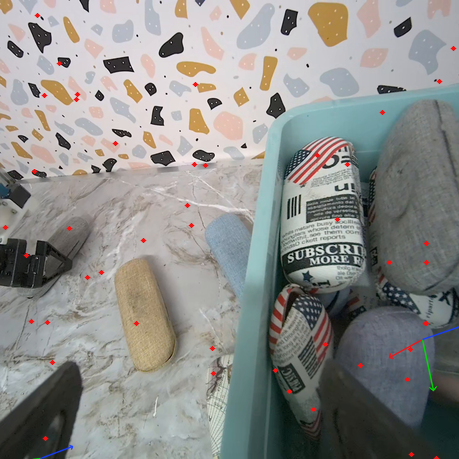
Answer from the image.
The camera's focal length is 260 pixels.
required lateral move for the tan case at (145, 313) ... Left
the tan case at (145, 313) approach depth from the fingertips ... 19.3 centimeters
